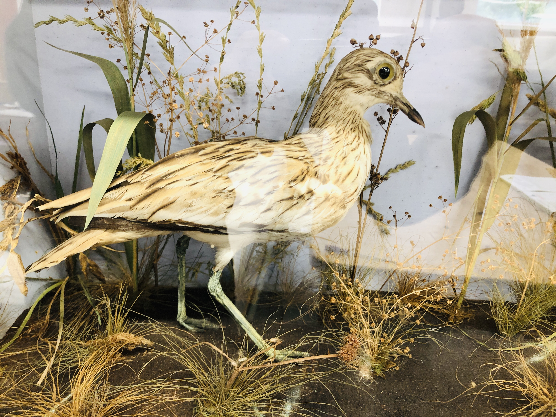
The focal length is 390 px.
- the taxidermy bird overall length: 37.9 cm
